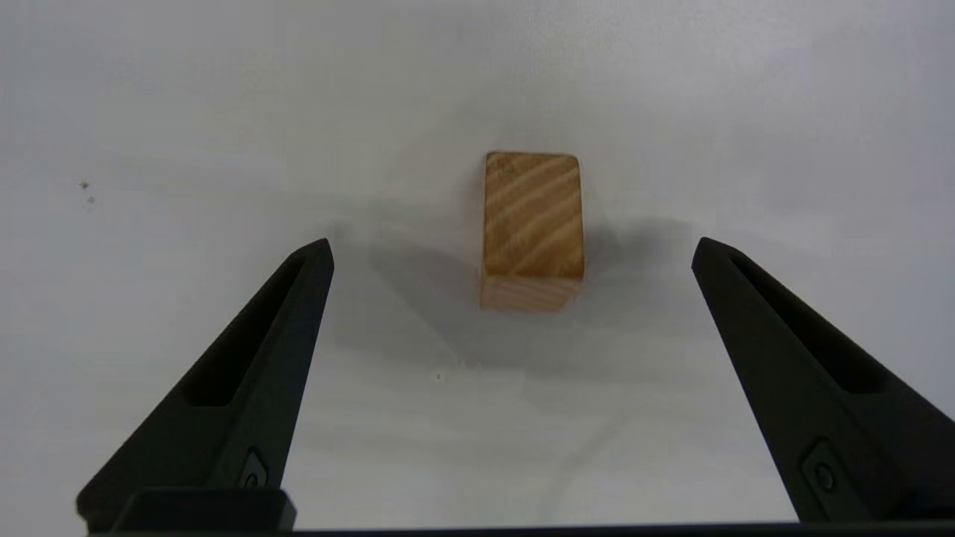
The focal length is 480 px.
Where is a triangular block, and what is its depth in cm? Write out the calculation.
Position in the image: (532, 229)
Endpoints: (482, 230), (583, 234)
Span in pixels = sqrt((583 - 482)**2 + (234 - 230)**2) = 101 px
Actual span ~ 2.5 cm
Distance from the camera = focal length * actual span / span in pixels = 480 * 2.5 / 101 = 11.9 cm
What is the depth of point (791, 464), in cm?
8.7
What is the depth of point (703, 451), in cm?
18.1
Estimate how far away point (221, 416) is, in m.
0.07
